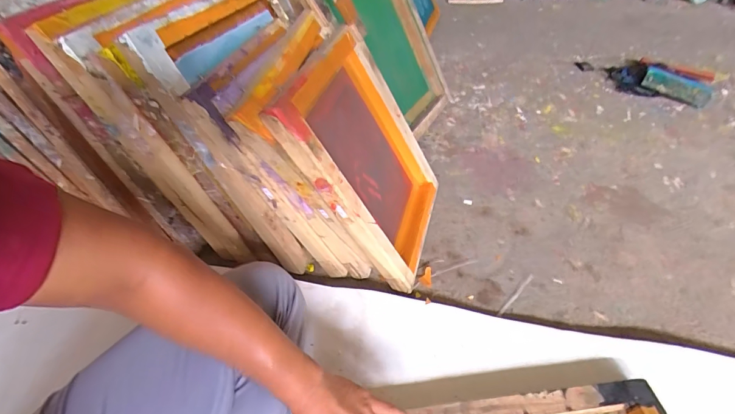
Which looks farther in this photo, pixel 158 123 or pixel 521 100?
pixel 521 100

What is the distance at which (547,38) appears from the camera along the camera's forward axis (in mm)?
1380

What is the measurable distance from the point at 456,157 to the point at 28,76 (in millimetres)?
856

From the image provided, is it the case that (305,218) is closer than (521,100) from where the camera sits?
Yes

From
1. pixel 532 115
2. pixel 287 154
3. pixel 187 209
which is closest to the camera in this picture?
pixel 287 154

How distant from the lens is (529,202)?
870mm

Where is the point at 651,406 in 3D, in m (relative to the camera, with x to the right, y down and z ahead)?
(0.396, 0.277, 0.523)

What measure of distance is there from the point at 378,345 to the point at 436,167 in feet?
1.602

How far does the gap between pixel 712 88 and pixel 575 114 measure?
429 mm

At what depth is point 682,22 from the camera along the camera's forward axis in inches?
55.19

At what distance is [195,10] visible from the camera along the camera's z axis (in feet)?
1.787

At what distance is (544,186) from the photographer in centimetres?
90.4

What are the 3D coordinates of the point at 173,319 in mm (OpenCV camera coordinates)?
(-196, 113, 378)

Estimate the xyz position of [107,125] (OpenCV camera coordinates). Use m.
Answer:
(-0.409, -0.128, 0.591)

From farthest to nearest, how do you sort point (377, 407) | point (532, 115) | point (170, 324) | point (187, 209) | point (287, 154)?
point (532, 115) → point (187, 209) → point (287, 154) → point (377, 407) → point (170, 324)

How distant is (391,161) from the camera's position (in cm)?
70.7

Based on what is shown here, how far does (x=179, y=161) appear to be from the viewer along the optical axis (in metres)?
0.611

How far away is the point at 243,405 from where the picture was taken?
0.482 meters

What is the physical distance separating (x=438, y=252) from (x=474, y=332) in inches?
7.17

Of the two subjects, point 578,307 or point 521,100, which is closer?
point 578,307

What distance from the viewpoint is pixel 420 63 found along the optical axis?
1.059 meters

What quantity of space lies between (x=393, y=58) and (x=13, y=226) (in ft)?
3.018

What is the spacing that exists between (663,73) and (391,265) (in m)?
1.076
